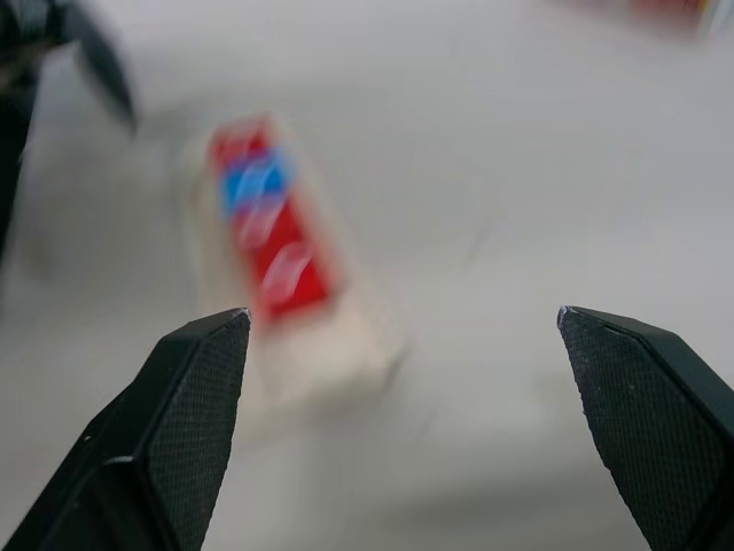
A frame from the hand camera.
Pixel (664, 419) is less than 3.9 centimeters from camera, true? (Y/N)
N
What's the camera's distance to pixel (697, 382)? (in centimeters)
About 6.5 centimeters.
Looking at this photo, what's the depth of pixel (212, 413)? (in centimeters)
Roughly 7.7 centimeters.
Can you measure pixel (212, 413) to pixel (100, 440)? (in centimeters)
About 2.1 centimeters, straight-line.
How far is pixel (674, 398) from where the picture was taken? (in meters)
About 0.065 meters from the camera.
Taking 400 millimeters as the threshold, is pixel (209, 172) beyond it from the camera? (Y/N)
N
